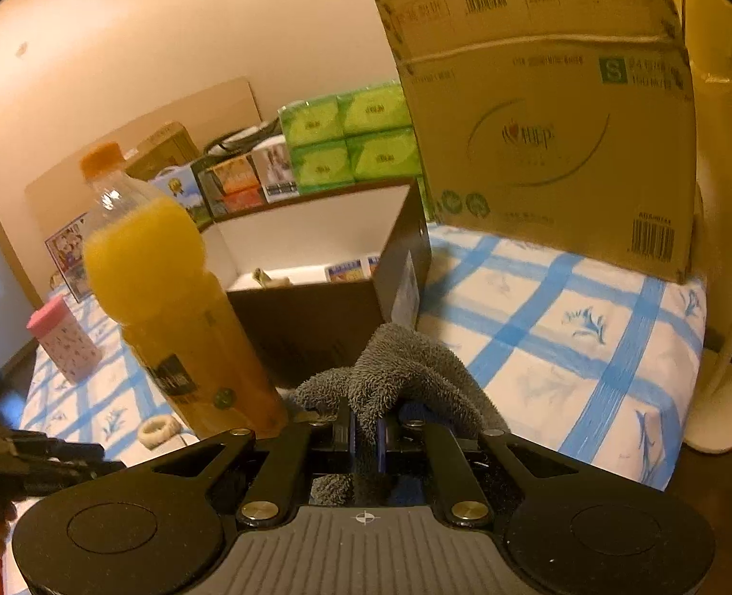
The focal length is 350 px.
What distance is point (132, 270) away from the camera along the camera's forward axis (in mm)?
183

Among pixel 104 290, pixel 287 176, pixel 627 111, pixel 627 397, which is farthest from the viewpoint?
pixel 287 176

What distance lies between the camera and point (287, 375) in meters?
0.34

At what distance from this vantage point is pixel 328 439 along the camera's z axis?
0.09m

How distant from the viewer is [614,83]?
0.25 metres

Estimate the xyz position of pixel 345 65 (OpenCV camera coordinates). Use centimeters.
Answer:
(-7.7, -91.3, 119.5)

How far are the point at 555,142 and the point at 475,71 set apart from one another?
0.13 m

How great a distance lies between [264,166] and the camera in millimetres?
744

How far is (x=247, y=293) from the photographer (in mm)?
279

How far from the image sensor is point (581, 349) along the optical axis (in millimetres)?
286

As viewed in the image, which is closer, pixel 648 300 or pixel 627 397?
pixel 627 397

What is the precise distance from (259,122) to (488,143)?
180.7 centimetres

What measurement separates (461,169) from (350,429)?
476 mm

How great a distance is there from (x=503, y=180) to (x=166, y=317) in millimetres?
427

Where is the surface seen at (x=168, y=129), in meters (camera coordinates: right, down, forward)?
(-0.935, -0.817, 1.385)

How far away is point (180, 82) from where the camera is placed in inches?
58.54

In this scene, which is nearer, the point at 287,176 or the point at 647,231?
the point at 647,231

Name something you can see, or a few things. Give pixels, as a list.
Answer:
- grey terry towel [404, 369]
